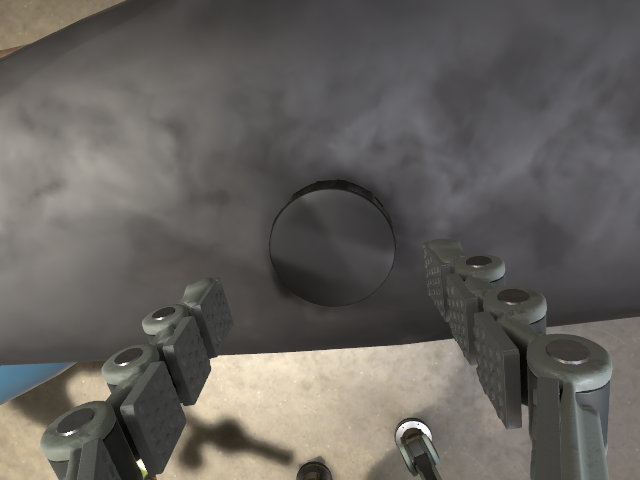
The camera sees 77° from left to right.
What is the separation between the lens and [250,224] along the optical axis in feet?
0.691

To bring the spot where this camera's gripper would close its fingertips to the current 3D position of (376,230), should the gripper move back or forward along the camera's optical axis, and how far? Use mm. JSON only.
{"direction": "forward", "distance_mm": 41}

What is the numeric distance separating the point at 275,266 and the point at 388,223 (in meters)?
0.060

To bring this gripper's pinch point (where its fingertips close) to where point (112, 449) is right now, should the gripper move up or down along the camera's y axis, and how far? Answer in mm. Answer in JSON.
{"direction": "down", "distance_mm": 25}

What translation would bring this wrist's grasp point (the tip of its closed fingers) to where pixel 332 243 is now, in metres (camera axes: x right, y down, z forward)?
(0.005, -0.021, 0.045)

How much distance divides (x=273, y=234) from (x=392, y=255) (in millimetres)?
58

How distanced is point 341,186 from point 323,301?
0.060m

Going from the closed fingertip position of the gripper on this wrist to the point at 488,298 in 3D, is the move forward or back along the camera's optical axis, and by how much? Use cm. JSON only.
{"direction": "back", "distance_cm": 4.2}

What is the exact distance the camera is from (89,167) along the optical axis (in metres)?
0.195

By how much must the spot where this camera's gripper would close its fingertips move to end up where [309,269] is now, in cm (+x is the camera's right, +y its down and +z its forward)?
(-0.7, -0.8, 5.1)

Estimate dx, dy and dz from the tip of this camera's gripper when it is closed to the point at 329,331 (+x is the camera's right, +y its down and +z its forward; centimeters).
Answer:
(0.4, 3.2, 9.2)

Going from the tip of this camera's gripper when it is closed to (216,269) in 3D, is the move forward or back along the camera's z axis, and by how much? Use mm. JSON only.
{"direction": "forward", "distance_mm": 69}

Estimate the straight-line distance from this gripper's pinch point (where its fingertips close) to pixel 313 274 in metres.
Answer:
0.052

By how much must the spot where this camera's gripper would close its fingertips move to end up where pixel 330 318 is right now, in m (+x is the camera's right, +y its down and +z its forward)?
(0.005, 0.023, 0.087)

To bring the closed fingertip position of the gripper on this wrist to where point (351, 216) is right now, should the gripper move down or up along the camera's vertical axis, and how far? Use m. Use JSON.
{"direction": "up", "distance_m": 0.034}

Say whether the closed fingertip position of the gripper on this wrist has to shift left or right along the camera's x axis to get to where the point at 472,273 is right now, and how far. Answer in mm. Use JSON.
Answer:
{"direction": "right", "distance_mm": 45}

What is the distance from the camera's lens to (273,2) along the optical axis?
185 millimetres

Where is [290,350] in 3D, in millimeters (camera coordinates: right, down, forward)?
(-19, 70, 252)

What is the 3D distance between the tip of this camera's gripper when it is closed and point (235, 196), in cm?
8.6

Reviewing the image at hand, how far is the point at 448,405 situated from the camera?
3.320ft
